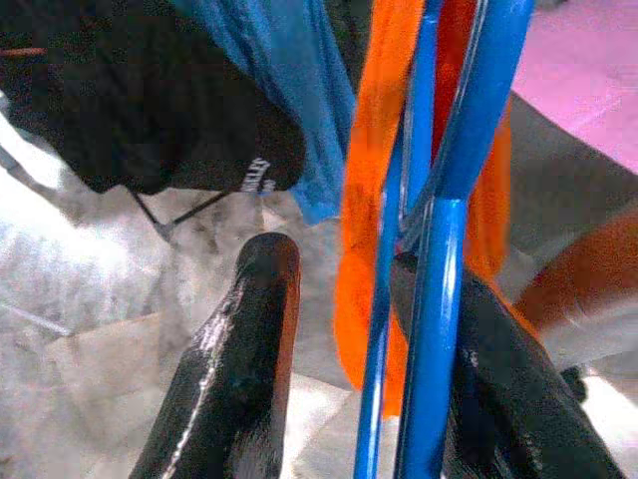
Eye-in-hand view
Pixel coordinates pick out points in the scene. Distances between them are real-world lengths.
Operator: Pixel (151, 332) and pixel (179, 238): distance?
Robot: 31.1cm
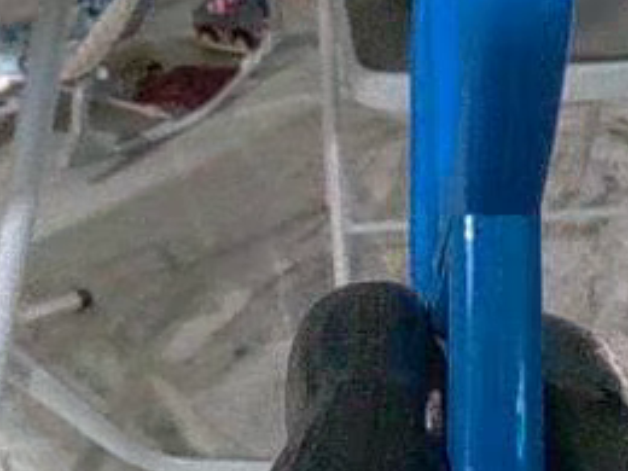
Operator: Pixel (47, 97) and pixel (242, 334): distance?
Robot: 64.9cm
